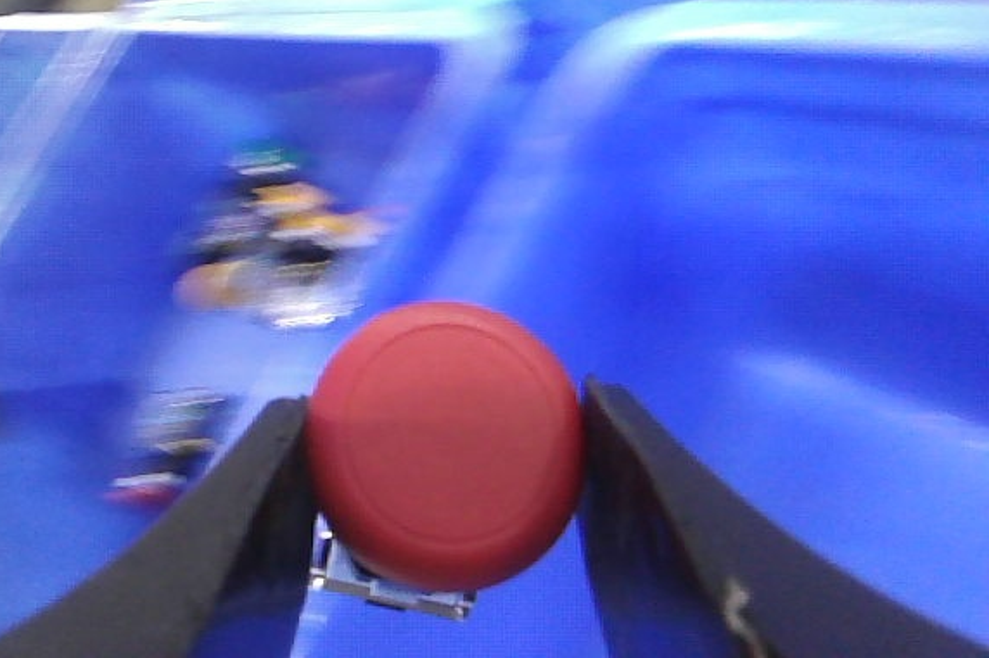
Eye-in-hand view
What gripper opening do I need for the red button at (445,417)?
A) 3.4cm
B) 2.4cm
A

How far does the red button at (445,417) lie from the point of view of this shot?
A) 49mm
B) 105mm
B

